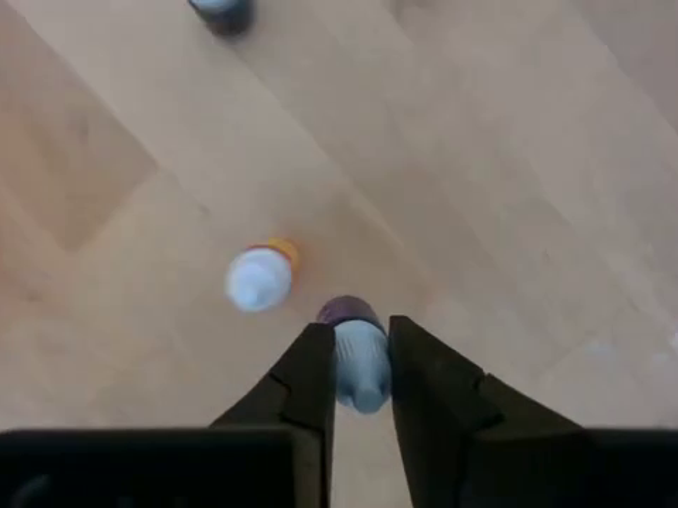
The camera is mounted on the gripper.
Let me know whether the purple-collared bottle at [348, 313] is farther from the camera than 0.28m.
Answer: no
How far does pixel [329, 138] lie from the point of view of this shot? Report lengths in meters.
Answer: 0.157
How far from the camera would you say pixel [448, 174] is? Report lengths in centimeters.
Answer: 15.9
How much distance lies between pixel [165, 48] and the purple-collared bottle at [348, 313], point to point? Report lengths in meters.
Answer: 0.112
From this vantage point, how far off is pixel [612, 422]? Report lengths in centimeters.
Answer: 17.0
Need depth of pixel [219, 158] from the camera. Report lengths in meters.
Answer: 0.158
